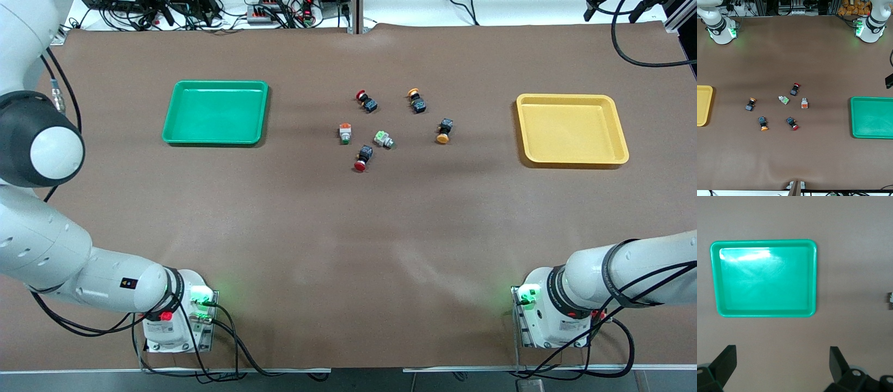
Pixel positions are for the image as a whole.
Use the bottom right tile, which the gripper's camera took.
Lateral offset, tool tip to the green tray @ [763, 277]? Reply in plain English.
Probably 3.5 inches left.
I'm the arm. In my wrist camera, how far is the green tray @ [763, 277] above or below where I'm pointing? Reply in plain English.
Just 3.6 inches up.
